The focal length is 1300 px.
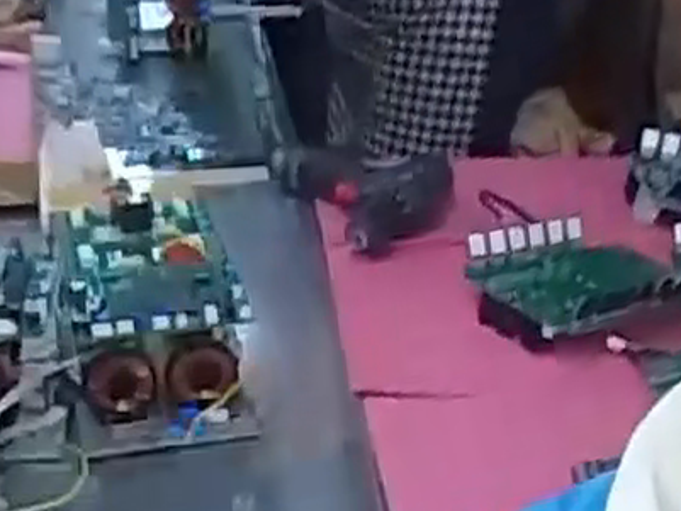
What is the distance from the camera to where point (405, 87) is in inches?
67.77

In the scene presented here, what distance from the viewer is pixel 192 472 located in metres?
0.917

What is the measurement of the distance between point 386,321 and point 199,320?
21.2 cm

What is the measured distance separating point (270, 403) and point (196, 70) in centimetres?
86.4

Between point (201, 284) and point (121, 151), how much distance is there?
0.531 metres

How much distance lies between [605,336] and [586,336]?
0.018 meters

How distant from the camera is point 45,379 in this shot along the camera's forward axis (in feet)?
3.146

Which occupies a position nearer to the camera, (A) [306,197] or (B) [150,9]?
(A) [306,197]

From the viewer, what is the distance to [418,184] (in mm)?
1285

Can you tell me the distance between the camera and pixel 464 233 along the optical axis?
1.233m

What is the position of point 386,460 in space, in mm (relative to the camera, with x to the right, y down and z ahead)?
(35, 158, 983)

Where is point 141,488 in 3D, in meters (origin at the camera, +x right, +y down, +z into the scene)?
(-0.138, 0.162, 0.896)

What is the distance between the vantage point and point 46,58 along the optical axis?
171.5 centimetres

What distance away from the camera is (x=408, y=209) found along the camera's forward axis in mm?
1254

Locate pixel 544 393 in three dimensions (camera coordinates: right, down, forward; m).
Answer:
(0.165, 0.111, 1.035)

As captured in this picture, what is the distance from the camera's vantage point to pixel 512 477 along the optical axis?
3.346 feet

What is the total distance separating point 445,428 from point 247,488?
0.171m

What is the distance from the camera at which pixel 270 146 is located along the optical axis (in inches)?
54.22

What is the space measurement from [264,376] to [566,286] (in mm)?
336
